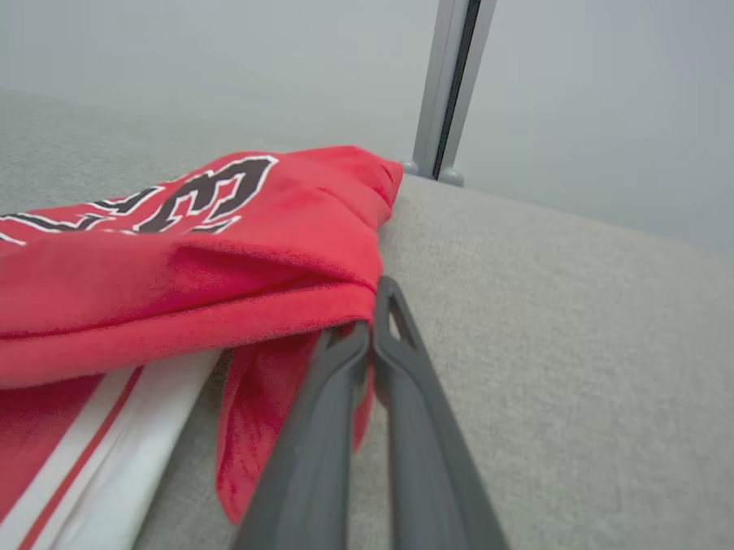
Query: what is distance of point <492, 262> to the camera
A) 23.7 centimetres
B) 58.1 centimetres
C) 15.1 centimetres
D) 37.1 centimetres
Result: A
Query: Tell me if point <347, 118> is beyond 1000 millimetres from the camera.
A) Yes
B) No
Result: B
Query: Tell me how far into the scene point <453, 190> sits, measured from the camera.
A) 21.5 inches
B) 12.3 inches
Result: B
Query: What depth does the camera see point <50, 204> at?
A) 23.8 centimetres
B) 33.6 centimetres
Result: A
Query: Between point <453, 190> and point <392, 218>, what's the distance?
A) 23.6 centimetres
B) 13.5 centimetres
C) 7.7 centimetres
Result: C
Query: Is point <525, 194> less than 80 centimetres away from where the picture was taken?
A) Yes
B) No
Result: A
